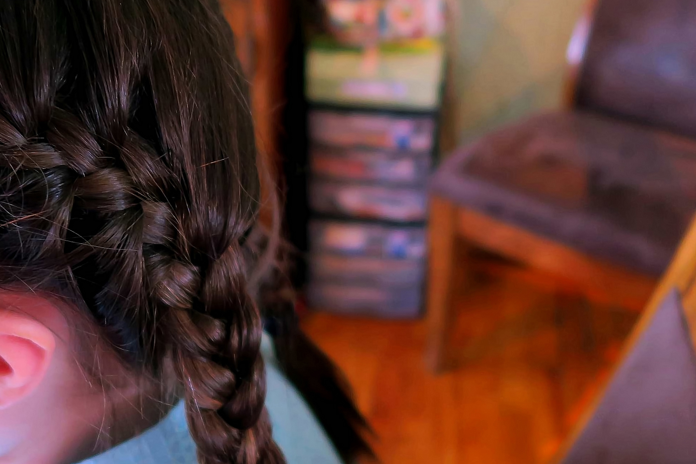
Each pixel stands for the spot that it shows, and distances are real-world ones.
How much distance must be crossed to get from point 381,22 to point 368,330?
0.71 metres

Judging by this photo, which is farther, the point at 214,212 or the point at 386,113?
the point at 386,113

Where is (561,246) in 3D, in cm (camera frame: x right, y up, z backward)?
(37, -2, -154)

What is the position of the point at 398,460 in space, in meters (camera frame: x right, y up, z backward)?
(0.10, -0.45, -1.69)

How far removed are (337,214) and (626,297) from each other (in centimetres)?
66

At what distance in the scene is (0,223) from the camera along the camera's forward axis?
404mm

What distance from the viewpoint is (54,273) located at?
43 cm

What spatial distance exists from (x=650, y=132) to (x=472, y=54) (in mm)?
522

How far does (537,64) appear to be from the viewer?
2121mm

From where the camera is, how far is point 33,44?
389 mm

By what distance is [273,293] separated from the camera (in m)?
0.68

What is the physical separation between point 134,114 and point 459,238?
135cm

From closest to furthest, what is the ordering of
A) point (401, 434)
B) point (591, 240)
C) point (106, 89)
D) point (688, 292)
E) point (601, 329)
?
point (106, 89), point (688, 292), point (591, 240), point (401, 434), point (601, 329)

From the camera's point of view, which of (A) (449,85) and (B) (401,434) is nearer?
(B) (401,434)

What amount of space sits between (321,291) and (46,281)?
5.24 feet

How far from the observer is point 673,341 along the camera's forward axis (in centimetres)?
59

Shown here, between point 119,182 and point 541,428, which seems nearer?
point 119,182

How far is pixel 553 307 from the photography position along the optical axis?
217 cm

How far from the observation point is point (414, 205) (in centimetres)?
188

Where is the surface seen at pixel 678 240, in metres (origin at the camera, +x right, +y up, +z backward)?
(0.53, -0.01, -1.42)

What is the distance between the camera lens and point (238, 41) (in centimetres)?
162

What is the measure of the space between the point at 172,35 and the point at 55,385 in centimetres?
21

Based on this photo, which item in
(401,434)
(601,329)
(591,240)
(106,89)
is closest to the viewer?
(106,89)
